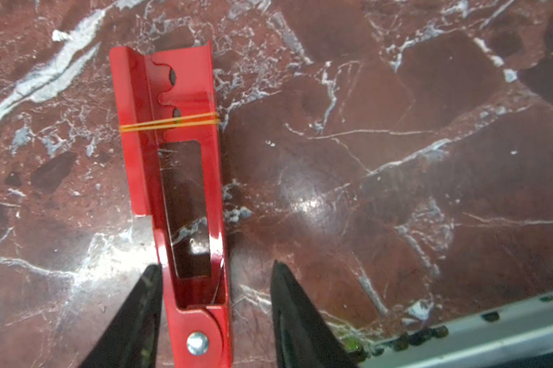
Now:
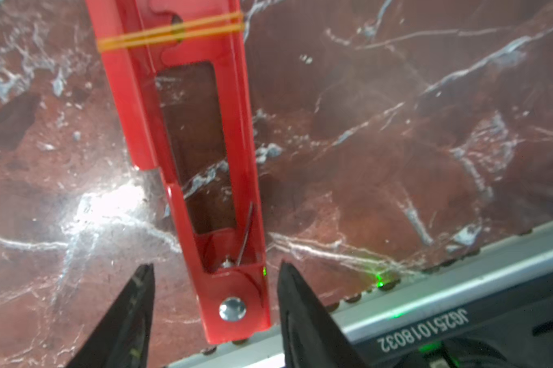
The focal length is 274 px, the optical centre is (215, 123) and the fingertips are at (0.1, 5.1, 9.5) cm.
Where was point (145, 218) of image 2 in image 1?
[140, 259]
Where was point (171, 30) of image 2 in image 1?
[169, 121]
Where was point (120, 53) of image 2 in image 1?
[133, 134]
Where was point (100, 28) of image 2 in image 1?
[122, 117]
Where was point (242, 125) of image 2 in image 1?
[217, 189]
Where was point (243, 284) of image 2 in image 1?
[208, 322]
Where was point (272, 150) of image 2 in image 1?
[243, 212]
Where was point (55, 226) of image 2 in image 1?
[70, 258]
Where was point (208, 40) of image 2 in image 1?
[196, 126]
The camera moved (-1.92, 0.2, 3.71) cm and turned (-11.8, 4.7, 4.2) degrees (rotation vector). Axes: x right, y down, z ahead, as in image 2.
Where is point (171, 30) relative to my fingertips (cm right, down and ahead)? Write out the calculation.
Same point in image 1: (169, 121)
Lens distortion: small, but non-square pixels can throw off triangulation
Estimated depth ≈ 8.1 cm
Right of the camera = (x − centre x) × depth / focal length = (171 − 215) × 8.1 / 274 = -1.3 cm
Down from the camera = (y − centre y) × depth / focal length = (30 − 123) × 8.1 / 274 = -2.7 cm
From the fingertips = (right, down, depth) − fingertips = (-1.3, -2.7, 8.1) − (0.1, 5.1, 9.5) = (-1.4, -7.8, -1.4) cm
Between the fingers? no
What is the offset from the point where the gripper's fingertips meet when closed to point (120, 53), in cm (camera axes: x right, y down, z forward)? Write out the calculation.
Same point in image 1: (133, 134)
Lens distortion: small, but non-square pixels can throw off triangulation
Estimated depth ≈ 8.0 cm
Right of the camera = (x − centre x) × depth / focal length = (120 − 215) × 8.0 / 274 = -2.8 cm
Down from the camera = (y − centre y) × depth / focal length = (53 − 123) × 8.0 / 274 = -2.0 cm
From the fingertips = (right, down, depth) − fingertips = (-2.8, -2.0, 8.0) − (0.1, 5.1, 9.5) = (-2.9, -7.1, -1.5) cm
Between the fingers? no
